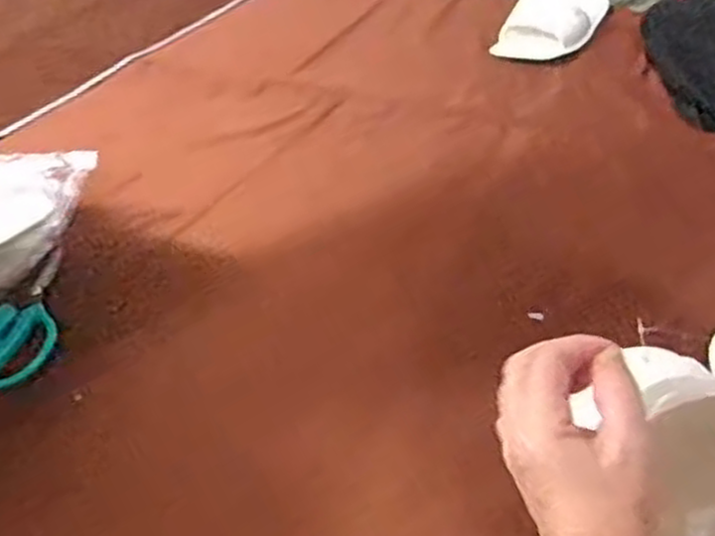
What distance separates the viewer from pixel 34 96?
3.305ft

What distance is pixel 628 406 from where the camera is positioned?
356 mm

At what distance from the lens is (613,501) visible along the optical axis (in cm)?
33.1

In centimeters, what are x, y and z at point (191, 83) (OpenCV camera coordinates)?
(-20.5, -23.5, 101.1)

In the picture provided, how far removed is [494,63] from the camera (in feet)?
3.099

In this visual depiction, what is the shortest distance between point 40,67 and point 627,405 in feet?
3.130

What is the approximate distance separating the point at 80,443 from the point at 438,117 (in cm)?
47.2

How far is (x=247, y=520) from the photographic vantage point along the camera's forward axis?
2.235 ft

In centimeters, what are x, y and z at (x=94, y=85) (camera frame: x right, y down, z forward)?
(-32.1, -23.0, 101.6)

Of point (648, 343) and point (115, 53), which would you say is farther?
point (115, 53)

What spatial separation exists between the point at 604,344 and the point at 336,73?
668 millimetres

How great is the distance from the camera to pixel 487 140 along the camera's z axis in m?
0.801

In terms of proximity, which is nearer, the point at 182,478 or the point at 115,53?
the point at 182,478

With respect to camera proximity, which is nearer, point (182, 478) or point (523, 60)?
point (182, 478)

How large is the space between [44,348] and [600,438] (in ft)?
1.446

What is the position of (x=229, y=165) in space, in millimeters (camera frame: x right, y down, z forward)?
(-136, -115, 883)

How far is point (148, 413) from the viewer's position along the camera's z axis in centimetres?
67.9

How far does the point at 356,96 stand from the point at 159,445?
0.457 m

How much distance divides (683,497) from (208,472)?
0.401 m

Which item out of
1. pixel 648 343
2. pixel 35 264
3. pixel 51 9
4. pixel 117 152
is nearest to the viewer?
pixel 648 343

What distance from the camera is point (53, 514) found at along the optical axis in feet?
2.130

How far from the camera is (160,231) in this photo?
2.397ft

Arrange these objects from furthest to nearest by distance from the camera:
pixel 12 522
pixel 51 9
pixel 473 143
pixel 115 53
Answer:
pixel 51 9 → pixel 115 53 → pixel 473 143 → pixel 12 522
